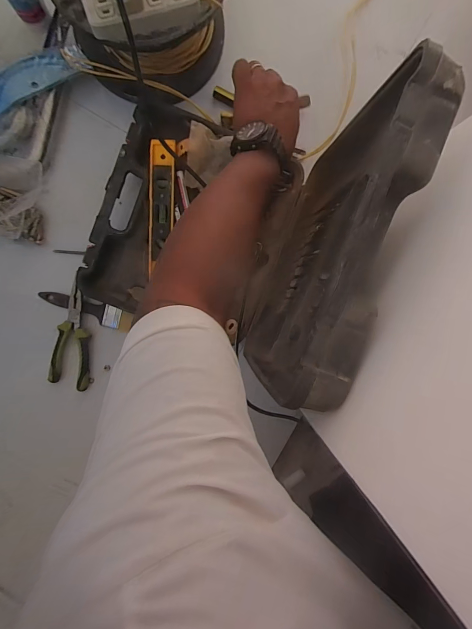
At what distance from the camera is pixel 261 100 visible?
388 mm

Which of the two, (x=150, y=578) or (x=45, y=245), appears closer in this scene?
(x=150, y=578)

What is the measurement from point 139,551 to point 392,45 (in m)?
0.828

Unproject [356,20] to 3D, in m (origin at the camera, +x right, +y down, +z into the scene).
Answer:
(0.214, -0.520, 0.573)

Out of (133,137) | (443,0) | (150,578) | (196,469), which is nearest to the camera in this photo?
(150,578)

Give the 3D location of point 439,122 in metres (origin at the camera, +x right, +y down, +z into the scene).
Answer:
(0.168, -0.159, 0.268)

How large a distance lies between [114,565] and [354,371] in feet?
0.710

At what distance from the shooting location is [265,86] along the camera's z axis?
0.390 meters

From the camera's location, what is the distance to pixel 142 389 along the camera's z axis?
0.694 feet

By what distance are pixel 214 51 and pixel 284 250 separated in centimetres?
37.4

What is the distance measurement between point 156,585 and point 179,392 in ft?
0.320

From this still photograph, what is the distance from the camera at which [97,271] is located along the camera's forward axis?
1.768 ft

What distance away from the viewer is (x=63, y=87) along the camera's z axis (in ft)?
1.866

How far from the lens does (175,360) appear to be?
223 mm

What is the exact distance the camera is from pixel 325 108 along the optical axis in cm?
66.2

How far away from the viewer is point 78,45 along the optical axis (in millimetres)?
551

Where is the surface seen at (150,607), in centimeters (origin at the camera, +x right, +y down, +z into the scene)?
(-3.4, 11.6, 12.8)

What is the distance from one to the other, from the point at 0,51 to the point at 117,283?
448 mm

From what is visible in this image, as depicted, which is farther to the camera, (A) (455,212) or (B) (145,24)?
(B) (145,24)

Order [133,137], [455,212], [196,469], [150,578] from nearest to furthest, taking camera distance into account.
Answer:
[150,578]
[196,469]
[455,212]
[133,137]

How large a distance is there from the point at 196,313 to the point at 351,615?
217 millimetres

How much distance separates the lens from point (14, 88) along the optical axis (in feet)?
1.691

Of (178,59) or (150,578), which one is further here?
(178,59)
